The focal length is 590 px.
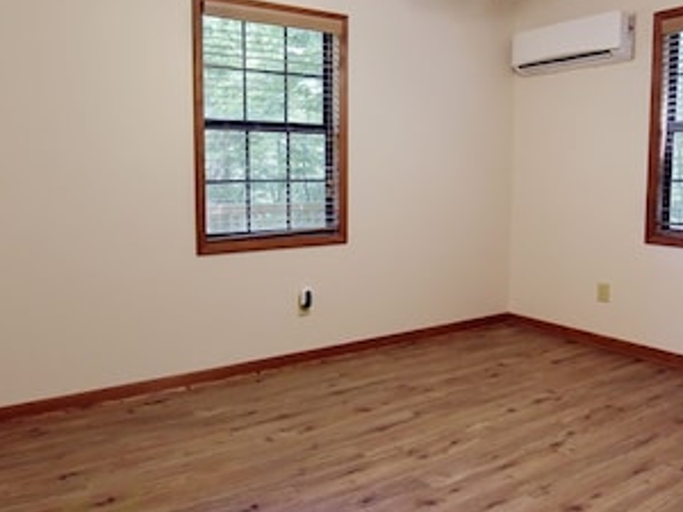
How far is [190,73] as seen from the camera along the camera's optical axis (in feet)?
9.93

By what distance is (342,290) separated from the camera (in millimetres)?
3792

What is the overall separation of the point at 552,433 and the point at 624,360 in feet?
4.53

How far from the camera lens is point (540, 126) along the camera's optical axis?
4352mm

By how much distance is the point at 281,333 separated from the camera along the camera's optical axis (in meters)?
3.56

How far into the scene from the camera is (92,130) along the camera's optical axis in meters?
2.79

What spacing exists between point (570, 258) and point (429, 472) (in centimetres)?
240

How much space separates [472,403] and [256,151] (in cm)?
180

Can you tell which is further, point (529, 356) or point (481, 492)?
point (529, 356)

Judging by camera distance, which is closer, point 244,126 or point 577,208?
point 244,126

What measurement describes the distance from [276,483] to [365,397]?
3.14 feet

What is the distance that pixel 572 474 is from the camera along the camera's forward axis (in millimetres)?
2424

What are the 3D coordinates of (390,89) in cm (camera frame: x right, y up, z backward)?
(31, 110, -385)

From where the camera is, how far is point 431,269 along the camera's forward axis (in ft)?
13.9

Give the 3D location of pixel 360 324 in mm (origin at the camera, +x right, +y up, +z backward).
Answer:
(110, -433, -3915)

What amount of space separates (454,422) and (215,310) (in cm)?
138

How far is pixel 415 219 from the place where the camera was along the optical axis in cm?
409

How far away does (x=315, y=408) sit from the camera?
3.01 meters

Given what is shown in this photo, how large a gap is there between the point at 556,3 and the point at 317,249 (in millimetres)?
2437

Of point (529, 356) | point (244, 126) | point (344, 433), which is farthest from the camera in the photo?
point (529, 356)

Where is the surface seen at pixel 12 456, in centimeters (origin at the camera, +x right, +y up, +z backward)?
(-136, -82, -240)

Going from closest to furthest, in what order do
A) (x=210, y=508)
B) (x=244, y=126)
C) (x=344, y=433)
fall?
(x=210, y=508), (x=344, y=433), (x=244, y=126)

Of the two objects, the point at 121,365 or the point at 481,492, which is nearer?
the point at 481,492
